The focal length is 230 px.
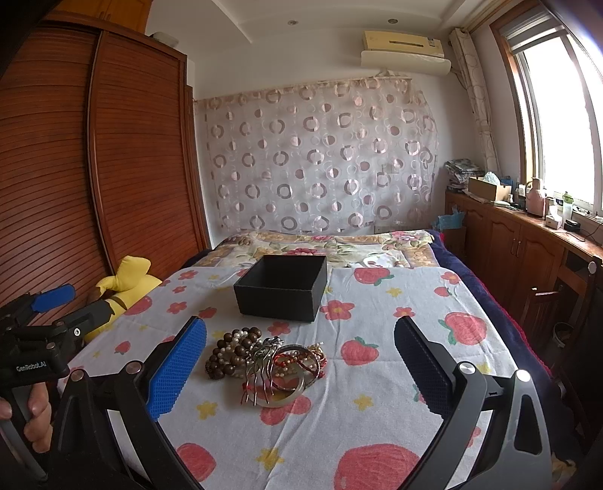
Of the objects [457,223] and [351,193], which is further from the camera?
[351,193]

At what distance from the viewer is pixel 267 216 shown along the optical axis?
228.6 centimetres

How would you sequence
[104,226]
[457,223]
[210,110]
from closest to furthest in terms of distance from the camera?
[104,226]
[457,223]
[210,110]

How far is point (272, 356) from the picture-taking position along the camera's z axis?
248mm

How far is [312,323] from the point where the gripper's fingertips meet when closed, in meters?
0.220

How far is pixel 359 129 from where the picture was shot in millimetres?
1842

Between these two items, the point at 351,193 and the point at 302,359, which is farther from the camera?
the point at 351,193

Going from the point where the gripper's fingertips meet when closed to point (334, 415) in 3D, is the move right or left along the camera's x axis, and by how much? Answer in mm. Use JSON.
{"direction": "right", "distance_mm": 33}

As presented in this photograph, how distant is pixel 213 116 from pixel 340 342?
2.449 metres

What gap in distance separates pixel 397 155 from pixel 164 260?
79.67 inches

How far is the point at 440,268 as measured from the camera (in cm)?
44.1

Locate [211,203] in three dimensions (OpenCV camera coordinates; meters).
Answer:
(-0.945, -0.538, 2.313)

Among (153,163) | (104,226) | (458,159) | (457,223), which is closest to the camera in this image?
(104,226)

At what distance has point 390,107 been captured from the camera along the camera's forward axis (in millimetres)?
1702

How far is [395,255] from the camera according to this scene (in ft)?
3.832

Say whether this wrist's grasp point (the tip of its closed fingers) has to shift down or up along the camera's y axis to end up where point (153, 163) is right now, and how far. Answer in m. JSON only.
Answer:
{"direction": "up", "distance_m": 0.507}

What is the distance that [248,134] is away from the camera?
199.7 centimetres

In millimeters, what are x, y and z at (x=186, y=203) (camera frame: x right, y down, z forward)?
(-698, -310, 1285)

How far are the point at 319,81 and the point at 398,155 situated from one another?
1.011 m

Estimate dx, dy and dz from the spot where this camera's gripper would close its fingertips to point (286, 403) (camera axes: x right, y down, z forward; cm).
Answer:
(-1.5, 12.0, 7.8)

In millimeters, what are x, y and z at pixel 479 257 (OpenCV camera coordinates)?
(1349, 26, 1371)

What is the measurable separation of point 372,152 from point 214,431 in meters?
2.188

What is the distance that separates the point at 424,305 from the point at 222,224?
2.327 m

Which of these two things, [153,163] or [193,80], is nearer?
[153,163]

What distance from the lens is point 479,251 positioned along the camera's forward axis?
4.503ft

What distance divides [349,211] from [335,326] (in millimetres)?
1942

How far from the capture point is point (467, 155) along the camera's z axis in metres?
1.716
